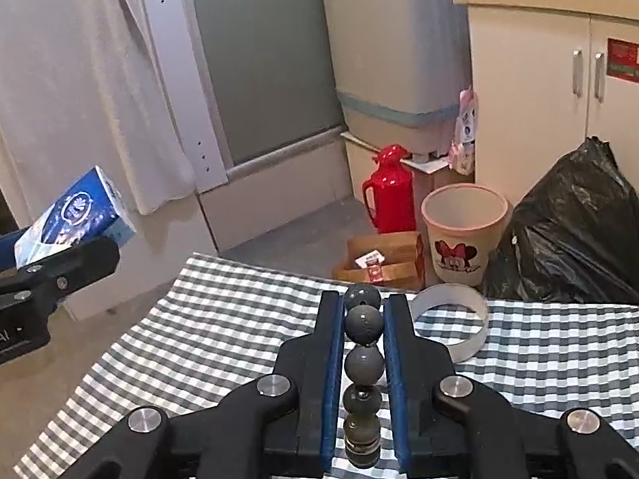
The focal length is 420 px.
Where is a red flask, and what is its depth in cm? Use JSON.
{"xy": [391, 204], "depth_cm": 119.9}
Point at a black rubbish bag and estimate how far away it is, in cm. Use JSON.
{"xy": [575, 241], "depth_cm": 78.7}
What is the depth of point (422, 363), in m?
0.087
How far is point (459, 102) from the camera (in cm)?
107.3
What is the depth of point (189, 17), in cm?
113.6
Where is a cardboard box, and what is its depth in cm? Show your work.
Pixel: (402, 269)
Edge pixels: (347, 254), (424, 262)
Apparent size = √((424 − 347)² + (262 − 254)²) = 77 px
Real size ≈ 18.2 cm
Depth = focal length × real size / apparent size = 420 × 18.2 / 77 = 99.3 cm
